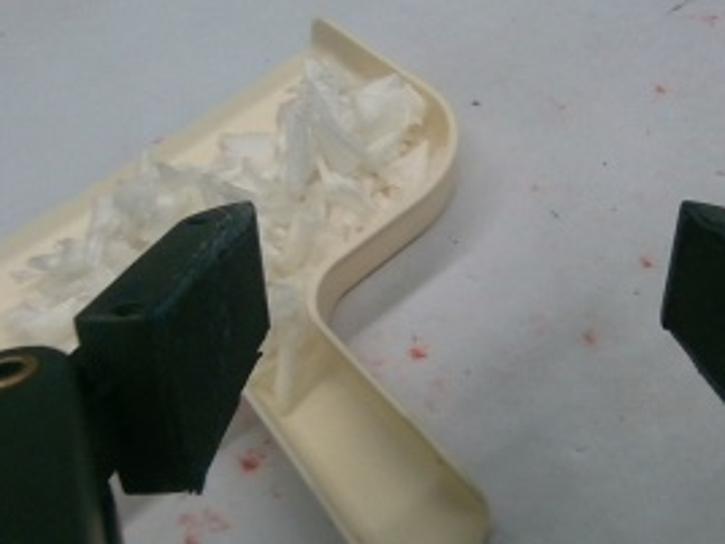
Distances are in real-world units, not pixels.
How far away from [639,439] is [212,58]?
21.7 cm

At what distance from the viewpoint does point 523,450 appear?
13.9 centimetres

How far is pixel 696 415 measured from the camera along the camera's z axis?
0.437ft

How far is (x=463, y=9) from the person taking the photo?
23.8 centimetres

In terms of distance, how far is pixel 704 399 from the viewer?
0.135 m

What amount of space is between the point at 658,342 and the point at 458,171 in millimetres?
83

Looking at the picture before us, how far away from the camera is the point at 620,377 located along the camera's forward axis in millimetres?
143

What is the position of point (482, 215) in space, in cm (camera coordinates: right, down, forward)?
(3.8, -1.8, 18.0)

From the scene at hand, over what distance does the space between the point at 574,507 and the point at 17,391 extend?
0.368 feet

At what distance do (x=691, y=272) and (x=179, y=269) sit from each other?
8.2 cm

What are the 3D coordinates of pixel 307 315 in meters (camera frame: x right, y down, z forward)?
(-0.014, 0.012, 0.161)

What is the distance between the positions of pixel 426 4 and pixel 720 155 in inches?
5.32

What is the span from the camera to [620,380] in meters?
0.142

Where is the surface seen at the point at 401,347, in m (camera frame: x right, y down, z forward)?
(0.011, 0.021, 0.161)

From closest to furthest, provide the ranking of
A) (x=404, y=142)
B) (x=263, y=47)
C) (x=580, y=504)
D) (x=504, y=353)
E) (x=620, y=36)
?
1. (x=580, y=504)
2. (x=504, y=353)
3. (x=404, y=142)
4. (x=620, y=36)
5. (x=263, y=47)

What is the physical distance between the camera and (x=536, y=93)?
203mm

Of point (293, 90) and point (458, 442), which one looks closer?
point (458, 442)

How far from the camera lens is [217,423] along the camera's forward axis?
9.0 cm

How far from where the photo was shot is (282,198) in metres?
0.165

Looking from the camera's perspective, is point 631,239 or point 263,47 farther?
point 263,47

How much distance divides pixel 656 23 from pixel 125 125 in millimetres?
207

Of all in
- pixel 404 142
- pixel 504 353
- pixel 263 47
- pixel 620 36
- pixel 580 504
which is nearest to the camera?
pixel 580 504

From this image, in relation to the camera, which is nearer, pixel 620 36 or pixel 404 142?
pixel 404 142
